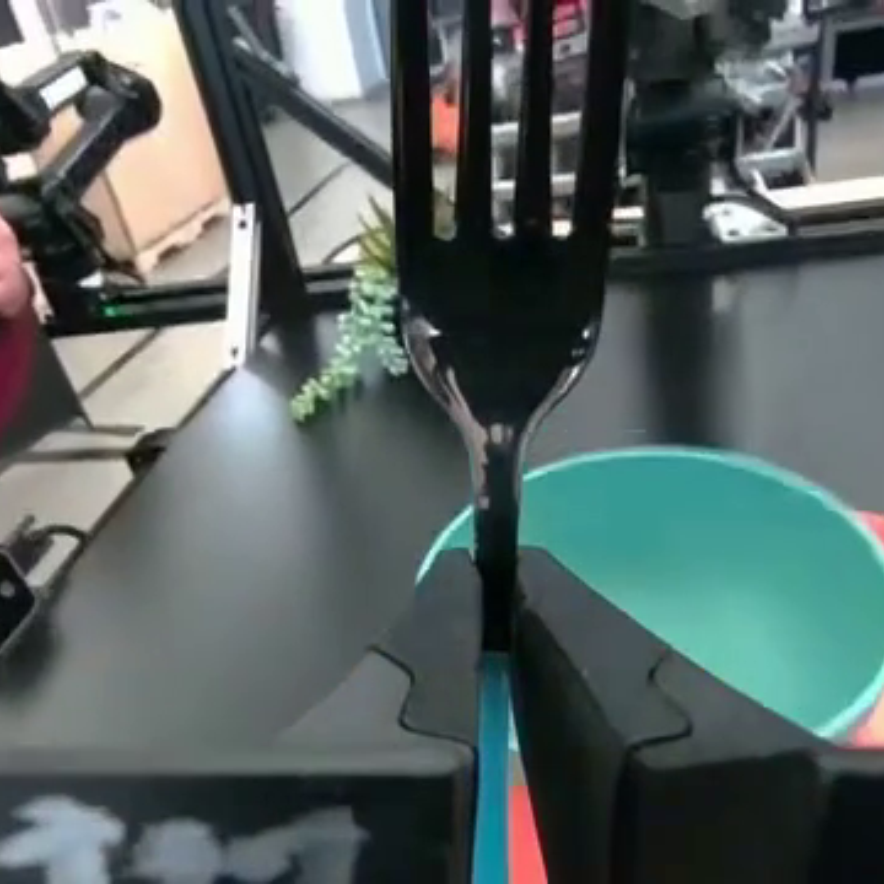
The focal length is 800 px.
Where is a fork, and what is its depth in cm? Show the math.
Pixel: (499, 293)
Endpoints: (401, 325), (597, 325)
Apparent size = 597 - 401 = 196 px
True size: about 2.4 cm
Distance = focal length * true size / apparent size = 800 * 2.4 / 196 = 9.8 cm
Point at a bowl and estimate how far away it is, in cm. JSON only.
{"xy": [701, 536], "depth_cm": 31.1}
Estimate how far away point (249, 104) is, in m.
0.667
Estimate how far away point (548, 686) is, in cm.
7.9
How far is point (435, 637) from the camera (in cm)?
7.6
